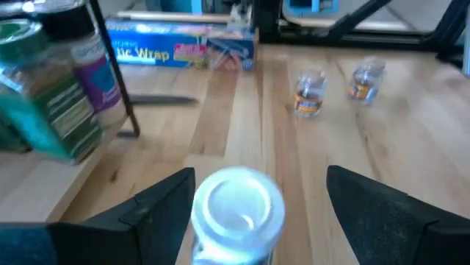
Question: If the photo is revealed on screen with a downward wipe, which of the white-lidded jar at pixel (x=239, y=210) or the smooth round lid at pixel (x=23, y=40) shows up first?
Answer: the smooth round lid

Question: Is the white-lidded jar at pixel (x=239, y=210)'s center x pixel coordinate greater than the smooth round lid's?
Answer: yes

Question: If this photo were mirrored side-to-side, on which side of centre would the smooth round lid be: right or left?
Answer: right

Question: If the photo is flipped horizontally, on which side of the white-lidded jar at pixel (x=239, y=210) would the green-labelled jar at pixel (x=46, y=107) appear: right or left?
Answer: right

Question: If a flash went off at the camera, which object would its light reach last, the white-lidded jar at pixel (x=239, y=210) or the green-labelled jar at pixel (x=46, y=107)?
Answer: the green-labelled jar

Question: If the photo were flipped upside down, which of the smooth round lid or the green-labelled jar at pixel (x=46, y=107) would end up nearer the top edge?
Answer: the green-labelled jar

